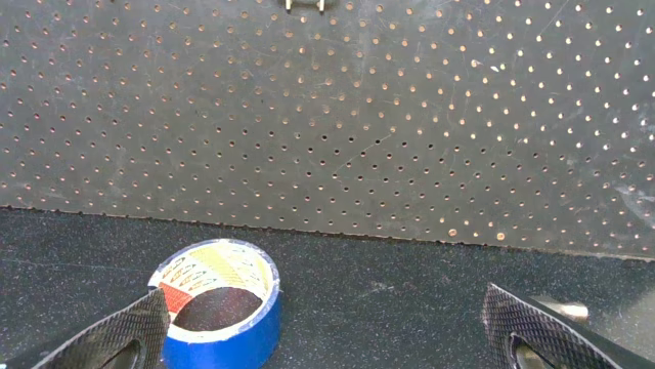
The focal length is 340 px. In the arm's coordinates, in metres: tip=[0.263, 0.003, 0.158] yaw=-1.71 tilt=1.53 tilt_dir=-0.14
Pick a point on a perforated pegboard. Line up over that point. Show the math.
Perforated pegboard: pixel (435, 119)
Going straight down, the gripper lands: below the picture
Gap right in the picture ≈ 0.098 m
Gap up in the picture ≈ 0.232 m
Picture right, in the arm's axes = (cos(yaw), sin(yaw)) = (cos(-1.71), sin(-1.71)) = (-0.139, -0.990)
Picture up, in the arm's axes = (-sin(yaw), cos(yaw)) = (0.990, -0.139)
Move = gap right · picture right + gap up · picture up = 0.098 · (-0.139, -0.990) + 0.232 · (0.990, -0.139) = (0.216, -0.129) m
New position = tip + move = (0.263, 0.003) + (0.216, -0.129) = (0.479, -0.126) m
Length of the move = √(0.216² + (-0.129)²) = 0.252 m
Already lined up (within 0.02 m)? 0.252 ≥ 0.02, so no
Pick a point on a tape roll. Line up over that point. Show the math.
Tape roll: pixel (217, 264)
Going straight down, the gripper lands: below the picture
Gap right in the picture ≈ -0.083 m
Gap up in the picture ≈ 0.133 m
Picture right, in the arm's axes = (cos(yaw), sin(yaw)) = (cos(-1.71), sin(-1.71)) = (-0.139, -0.990)
Picture up, in the arm's axes = (-sin(yaw), cos(yaw)) = (0.990, -0.139)
Move = gap right · picture right + gap up · picture up = -0.083 · (-0.139, -0.990) + 0.133 · (0.990, -0.139) = (0.143, 0.064) m
New position = tip + move = (0.263, 0.003) + (0.143, 0.064) = (0.406, 0.067) m
Length of the move = √(0.143² + 0.064²) = 0.157 m
Already lined up (within 0.02 m)? 0.157 ≥ 0.02, so no
